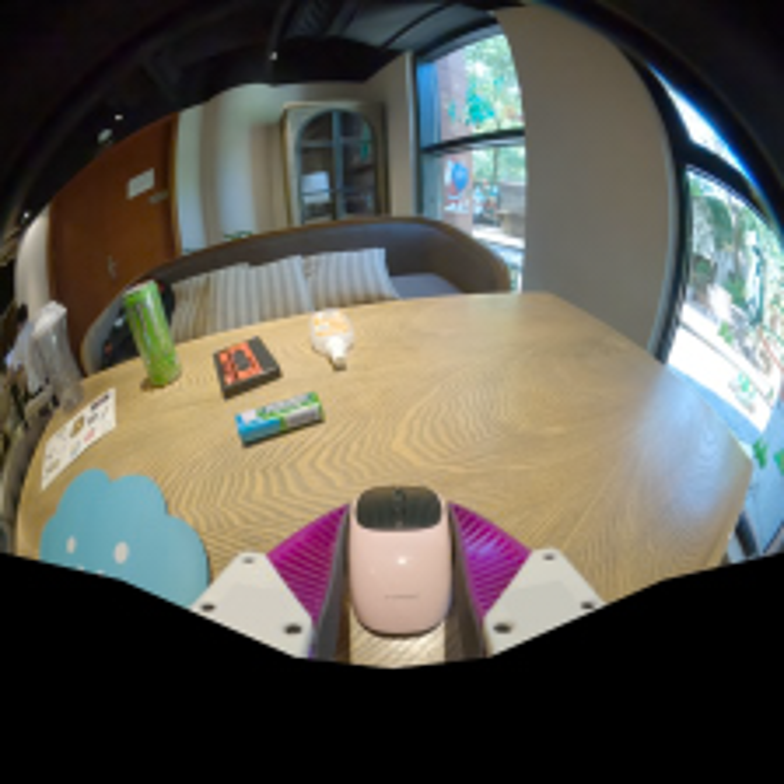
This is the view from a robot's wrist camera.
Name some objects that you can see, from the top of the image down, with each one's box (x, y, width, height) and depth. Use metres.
glass door cabinet: [284, 105, 104, 119]; 1.835 m
brown sofa: [80, 217, 431, 157]; 1.363 m
striped cushion: [304, 248, 95, 64]; 1.126 m
striped cushion: [206, 256, 106, 76]; 1.041 m
striped cushion: [172, 273, 38, 70]; 1.101 m
green cylindrical can: [122, 280, 60, 105]; 0.293 m
clear plastic bottle: [312, 308, 42, 63]; 0.407 m
black red box: [214, 336, 66, 63]; 0.355 m

